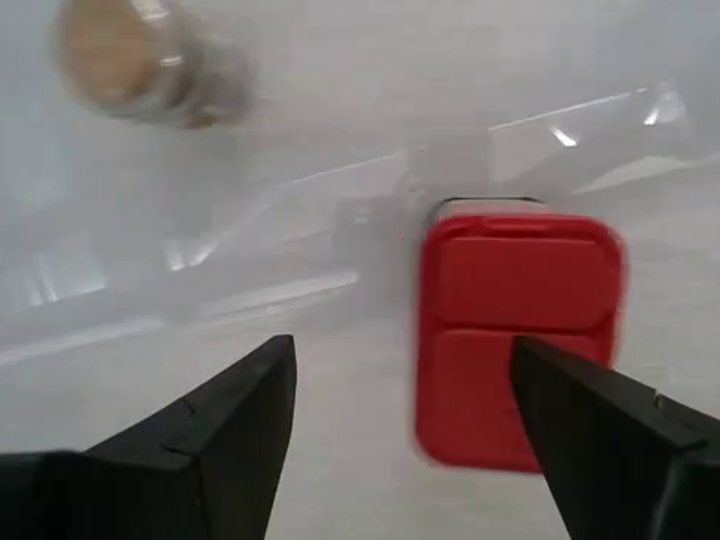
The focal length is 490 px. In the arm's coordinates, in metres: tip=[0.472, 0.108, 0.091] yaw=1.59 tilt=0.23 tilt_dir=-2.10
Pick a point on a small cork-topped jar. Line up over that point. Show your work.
Small cork-topped jar: at (137, 62)
Where the gripper would land: (417, 319)
Error right in the picture: about -0.087 m
Error up in the picture: about 0.070 m
Picture right, in the arm's axes = (cos(yaw), sin(yaw)) = (cos(1.59), sin(1.59)) = (-0.019, 1.000)
Picture up, in the arm's axes = (-sin(yaw), cos(yaw)) = (-1.000, -0.019)
Move = error right * picture right + error up * picture up = -0.087 * (-0.019, 1.000) + 0.070 * (-1.000, -0.019) = (-0.068, -0.088) m
Target = tip + move = (0.472, 0.108) + (-0.068, -0.088) = (0.404, 0.020) m
Distance to move = sqrt((-0.068)^2 + (-0.088)^2) = 0.111 m
Lined up before moving (within 0.02 m)? 0.111 >= 0.02, so no
